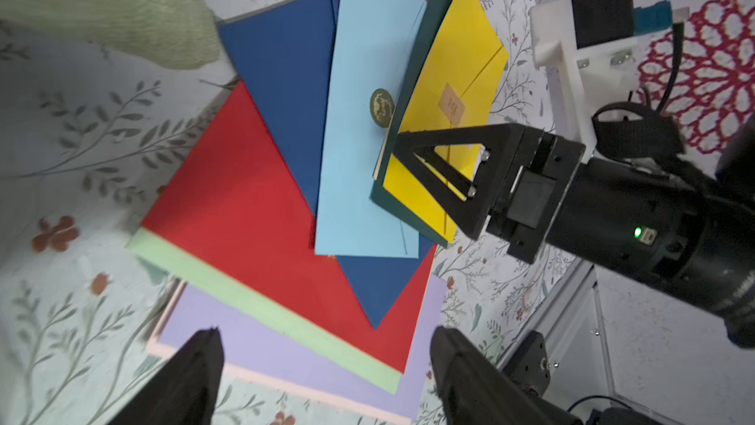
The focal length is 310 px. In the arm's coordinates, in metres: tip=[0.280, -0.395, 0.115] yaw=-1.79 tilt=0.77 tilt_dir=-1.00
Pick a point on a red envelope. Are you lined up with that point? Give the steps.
Red envelope: pixel (258, 208)
Spot straight below the gripper: (236, 271)
Gap right in the picture ≈ 0.012 m
Gap up in the picture ≈ 0.034 m
Picture right, in the arm's axes = (cos(yaw), sin(yaw)) = (cos(-1.79), sin(-1.79)) = (-0.217, -0.976)
Picture up, in the arm's axes = (-sin(yaw), cos(yaw)) = (0.976, -0.217)
Move = gap right * picture right + gap up * picture up = 0.012 * (-0.217, -0.976) + 0.034 * (0.976, -0.217) = (0.031, -0.019) m
Target = tip + move = (0.280, -0.395) + (0.031, -0.019) = (0.311, -0.414) m
Length of the move = sqrt(0.031^2 + (-0.019)^2) = 0.036 m
Lined up (within 0.02 m)? 0.036 >= 0.02, so no
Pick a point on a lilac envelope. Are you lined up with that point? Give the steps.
Lilac envelope: pixel (274, 355)
Spot straight below the gripper: (236, 271)
Gap right in the picture ≈ 0.024 m
Gap up in the picture ≈ -0.051 m
Picture right, in the arm's axes = (cos(yaw), sin(yaw)) = (cos(-1.79), sin(-1.79)) = (-0.217, -0.976)
Picture up, in the arm's axes = (-sin(yaw), cos(yaw)) = (0.976, -0.217)
Move = gap right * picture right + gap up * picture up = 0.024 * (-0.217, -0.976) + (-0.051) * (0.976, -0.217) = (-0.055, -0.012) m
Target = tip + move = (0.280, -0.395) + (-0.055, -0.012) = (0.225, -0.407) m
Length of the move = sqrt((-0.055)^2 + (-0.012)^2) = 0.056 m
Lined up (within 0.02 m)? 0.056 >= 0.02, so no
